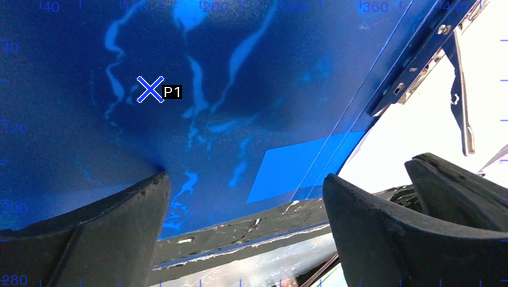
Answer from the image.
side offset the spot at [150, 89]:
Left: 0.037 m.
